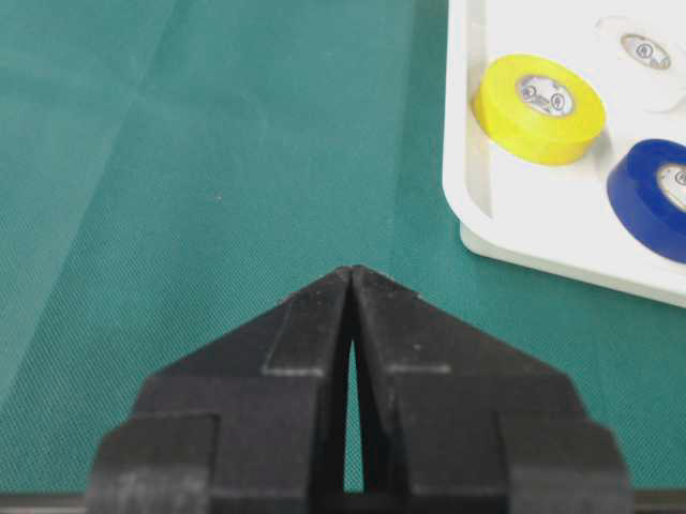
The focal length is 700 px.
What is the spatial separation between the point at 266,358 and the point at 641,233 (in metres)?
0.364

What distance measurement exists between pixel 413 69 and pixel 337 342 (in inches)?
14.65

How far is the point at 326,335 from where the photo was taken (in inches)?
3.18

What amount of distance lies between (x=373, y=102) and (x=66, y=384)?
23.5 centimetres

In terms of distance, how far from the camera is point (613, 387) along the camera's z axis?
0.336m

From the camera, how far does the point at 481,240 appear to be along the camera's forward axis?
33.6 centimetres

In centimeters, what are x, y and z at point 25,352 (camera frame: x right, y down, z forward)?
(-11.2, 3.1, 24.9)

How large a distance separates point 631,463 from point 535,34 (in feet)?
1.002

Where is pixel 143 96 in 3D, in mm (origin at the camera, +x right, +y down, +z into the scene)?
(-98, -85, 348)

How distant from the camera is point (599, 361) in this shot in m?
0.342

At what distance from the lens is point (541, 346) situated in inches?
13.13

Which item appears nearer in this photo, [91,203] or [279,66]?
[91,203]

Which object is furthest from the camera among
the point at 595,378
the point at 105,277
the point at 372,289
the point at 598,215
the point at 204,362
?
the point at 598,215

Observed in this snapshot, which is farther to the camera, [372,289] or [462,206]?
[462,206]

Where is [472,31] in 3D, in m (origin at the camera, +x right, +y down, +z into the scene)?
(0.088, -0.155, 0.459)

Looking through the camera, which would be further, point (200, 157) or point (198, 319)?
point (200, 157)

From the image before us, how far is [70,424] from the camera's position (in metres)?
0.240

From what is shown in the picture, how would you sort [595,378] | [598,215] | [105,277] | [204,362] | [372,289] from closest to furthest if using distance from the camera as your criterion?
[204,362]
[372,289]
[105,277]
[595,378]
[598,215]

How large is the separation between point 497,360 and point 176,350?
213mm

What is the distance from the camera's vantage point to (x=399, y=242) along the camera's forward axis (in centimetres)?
34.3

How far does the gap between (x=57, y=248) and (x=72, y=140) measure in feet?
0.206

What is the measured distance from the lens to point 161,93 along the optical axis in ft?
1.158

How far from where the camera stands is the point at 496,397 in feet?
0.213
